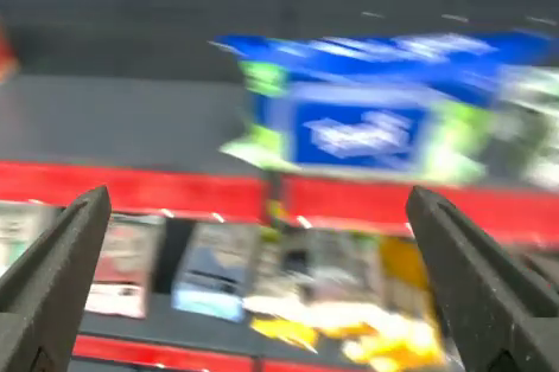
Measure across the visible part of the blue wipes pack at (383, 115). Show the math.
Real span ≈ 9.3 cm
Edge pixels: (382, 38), (384, 171)
Span in the image = √((384 − 382)² + (171 − 38)²) = 133 px
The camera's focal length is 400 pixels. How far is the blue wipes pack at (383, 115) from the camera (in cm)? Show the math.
Depth = focal length × real span / span in the image = 400 × 9.3 / 133 = 28.0 cm
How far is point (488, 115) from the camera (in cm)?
26.6
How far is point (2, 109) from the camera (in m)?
0.419
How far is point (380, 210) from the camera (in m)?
0.321
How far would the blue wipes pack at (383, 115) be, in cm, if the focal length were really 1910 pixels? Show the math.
Depth = focal length × real span / span in the image = 1910 × 9.3 / 133 = 133.6 cm
